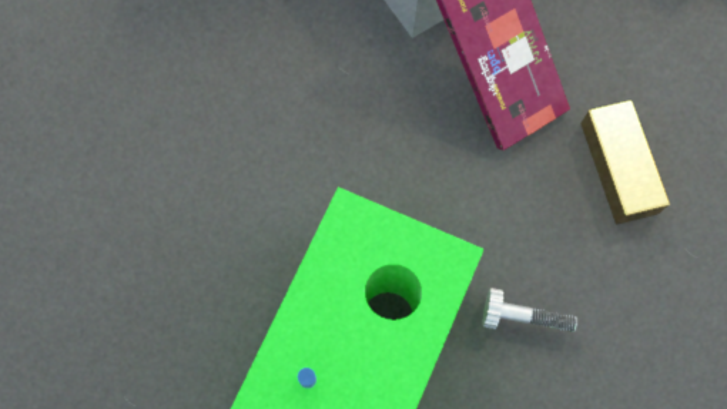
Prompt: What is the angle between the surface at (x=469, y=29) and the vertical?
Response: 52 degrees

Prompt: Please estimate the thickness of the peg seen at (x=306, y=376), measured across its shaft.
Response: 7 millimetres

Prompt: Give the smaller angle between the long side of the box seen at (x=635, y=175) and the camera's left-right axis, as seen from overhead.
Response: 76 degrees

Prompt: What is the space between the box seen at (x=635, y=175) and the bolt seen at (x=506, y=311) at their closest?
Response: 56 millimetres

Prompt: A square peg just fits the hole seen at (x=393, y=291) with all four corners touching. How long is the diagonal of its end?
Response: 25 millimetres

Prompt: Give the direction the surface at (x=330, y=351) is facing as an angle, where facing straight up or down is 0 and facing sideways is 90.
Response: 0 degrees

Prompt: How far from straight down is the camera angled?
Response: 19 degrees

